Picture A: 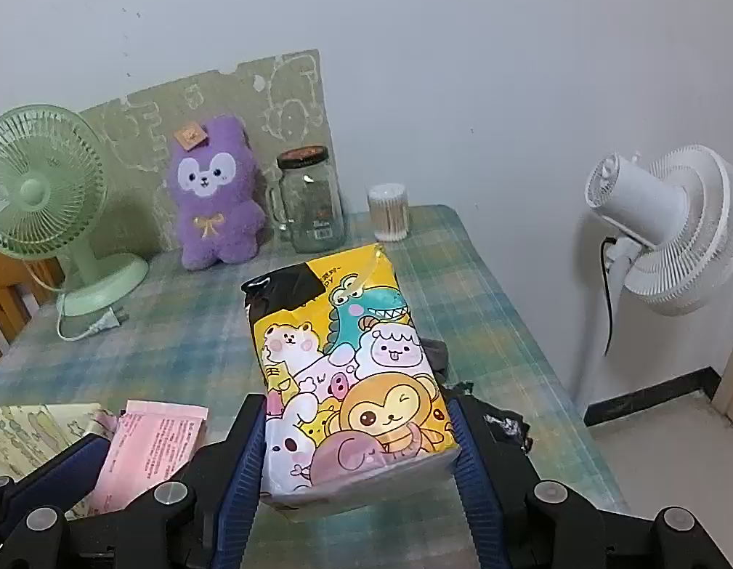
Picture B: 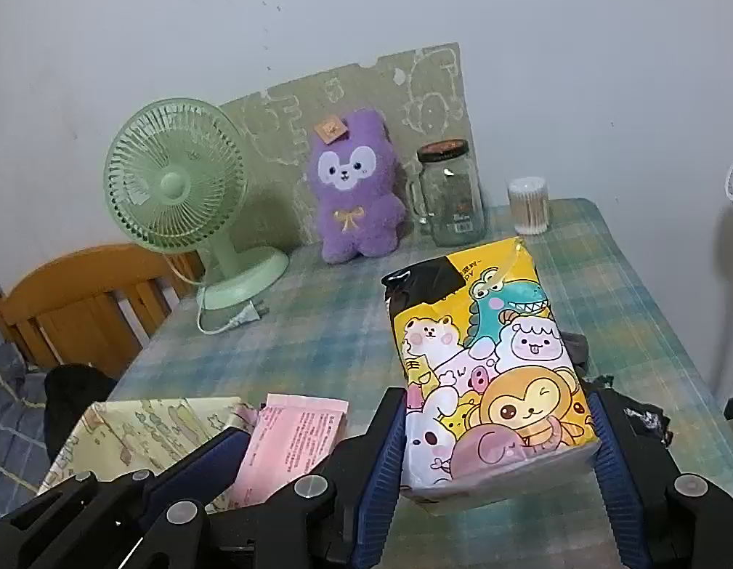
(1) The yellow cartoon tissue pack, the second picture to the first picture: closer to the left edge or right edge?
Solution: left edge
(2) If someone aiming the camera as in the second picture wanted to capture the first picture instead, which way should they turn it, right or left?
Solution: right
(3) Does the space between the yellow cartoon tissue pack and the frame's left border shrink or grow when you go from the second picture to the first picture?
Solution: shrink
